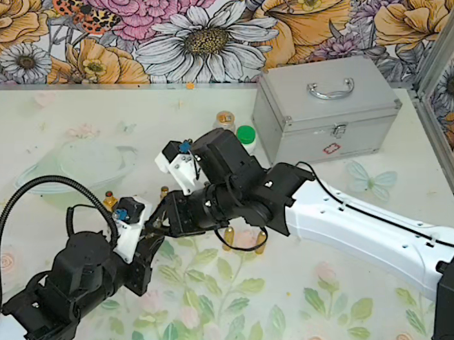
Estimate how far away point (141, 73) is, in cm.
125.3
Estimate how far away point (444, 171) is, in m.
1.106
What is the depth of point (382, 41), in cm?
117.6
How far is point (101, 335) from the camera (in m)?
0.859
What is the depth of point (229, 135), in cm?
65.2
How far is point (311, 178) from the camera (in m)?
0.603
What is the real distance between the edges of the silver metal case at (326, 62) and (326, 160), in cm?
21.3
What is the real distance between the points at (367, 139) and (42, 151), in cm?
72.3
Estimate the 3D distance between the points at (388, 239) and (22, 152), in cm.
83.8
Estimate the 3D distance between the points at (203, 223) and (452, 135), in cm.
79.2
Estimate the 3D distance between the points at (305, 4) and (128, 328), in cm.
76.9
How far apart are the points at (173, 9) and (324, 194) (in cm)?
65.3
